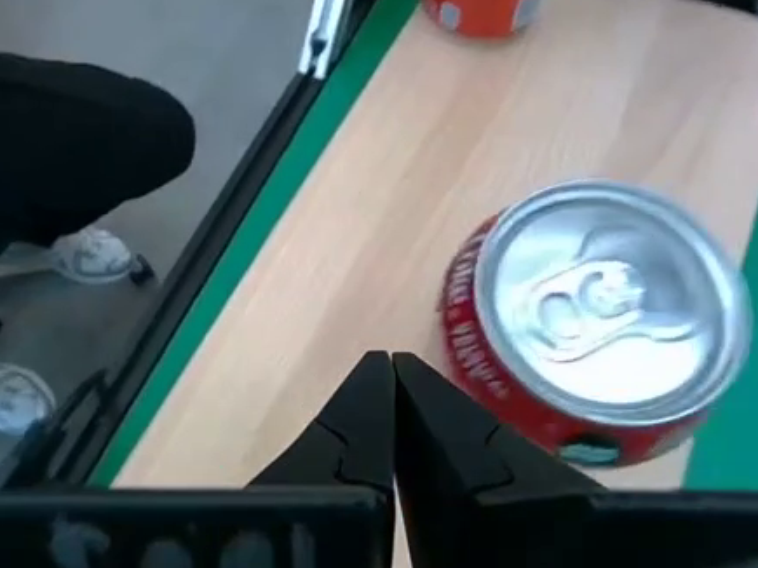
the red cola can at pixel (596, 314) left-right relation to gripper ... Right.
fingers to the red cola can at pixel (596, 314) forward along the gripper's axis ... 1.8 cm.
